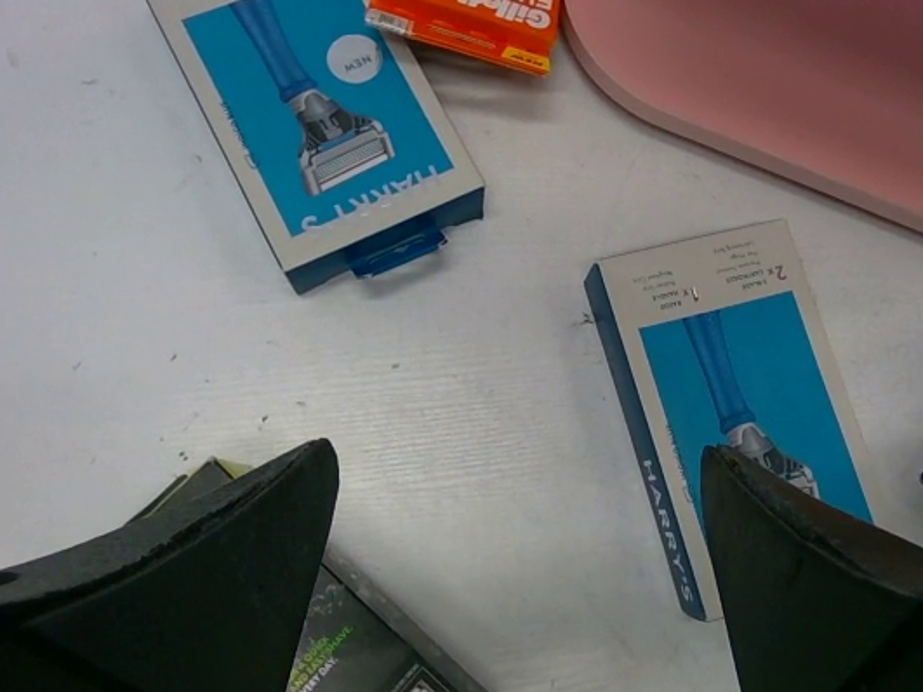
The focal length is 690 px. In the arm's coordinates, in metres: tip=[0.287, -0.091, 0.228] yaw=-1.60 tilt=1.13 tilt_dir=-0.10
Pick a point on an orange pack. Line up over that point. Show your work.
Orange pack: at (487, 4)
Going straight down, the gripper lands at: (479, 503)
Error right in the picture ≈ -0.006 m
Error up in the picture ≈ 0.255 m
Picture right, in the arm's axes = (cos(yaw), sin(yaw)) = (cos(-1.60), sin(-1.60)) = (-0.029, -1.000)
Picture up, in the arm's axes = (-sin(yaw), cos(yaw)) = (1.000, -0.029)
Move = error right × picture right + error up × picture up = -0.006 × (-0.029, -1.000) + 0.255 × (1.000, -0.029) = (0.255, -0.001) m
New position = tip + move = (0.287, -0.091) + (0.255, -0.001) = (0.542, -0.092) m
Distance to move = √(0.255² + (-0.001)²) = 0.255 m
Lined up already (within 0.02 m)? 0.255 ≥ 0.02, so no
